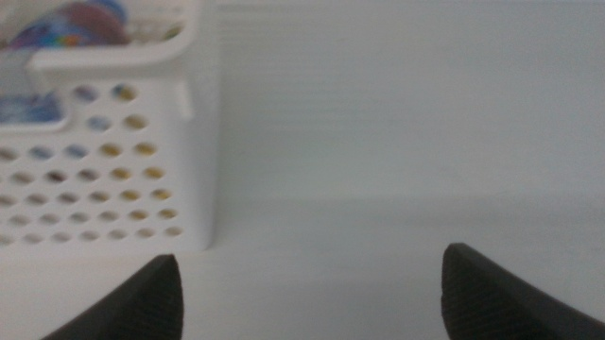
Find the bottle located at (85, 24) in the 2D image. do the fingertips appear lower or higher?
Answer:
The fingertips are lower in the 2D image.
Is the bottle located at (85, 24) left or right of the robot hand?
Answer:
I'm going with left.
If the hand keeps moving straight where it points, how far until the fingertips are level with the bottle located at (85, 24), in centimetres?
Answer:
Roughly 18.6 cm ahead of the tips.
